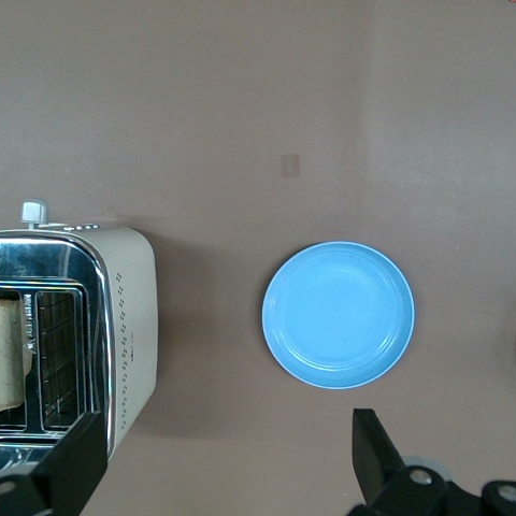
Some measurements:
- To bring the toaster and the gripper together by moving only the gripper, which way should it go in the camera view: right or left?
Options: right | left
- left
- Would the test x < width / 2 evaluate to true for the toaster?
Options: yes | no
- yes
